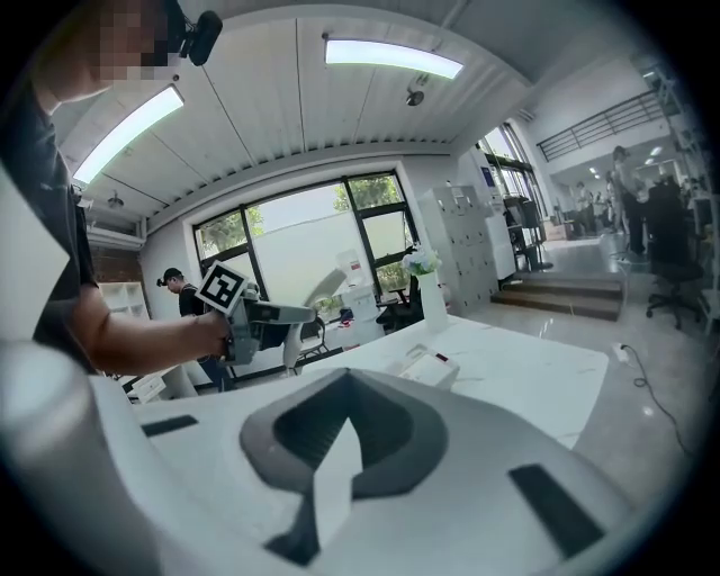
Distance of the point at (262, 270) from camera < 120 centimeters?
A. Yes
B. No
B
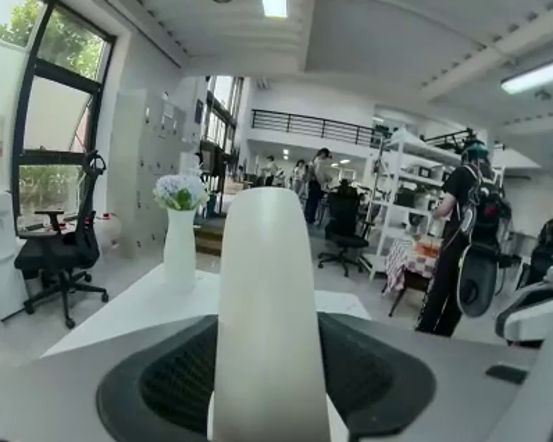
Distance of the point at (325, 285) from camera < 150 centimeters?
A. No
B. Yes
A
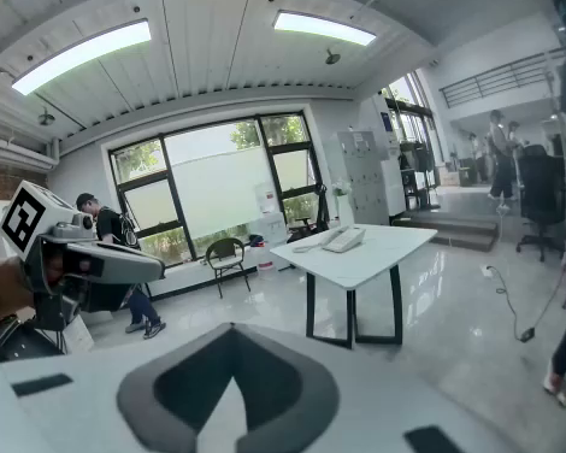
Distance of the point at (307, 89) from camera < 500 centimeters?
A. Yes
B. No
A
